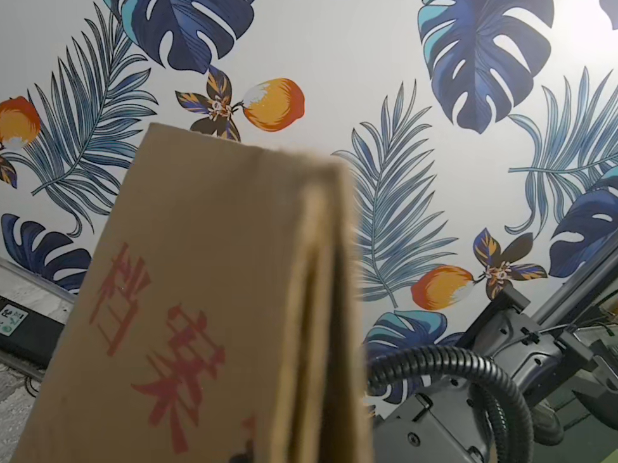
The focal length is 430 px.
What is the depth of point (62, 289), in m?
0.767
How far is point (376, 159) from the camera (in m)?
0.631
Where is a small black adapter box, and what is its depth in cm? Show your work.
Pixel: (3, 322)
Endpoints: (2, 349), (22, 305)
Size in pixels = √((22 − 2)² + (349 − 305)²) = 48 px
Real size ≈ 6.5 cm
Depth = focal length × real size / size in pixels = 430 × 6.5 / 48 = 58.2 cm
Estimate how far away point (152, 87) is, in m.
0.629
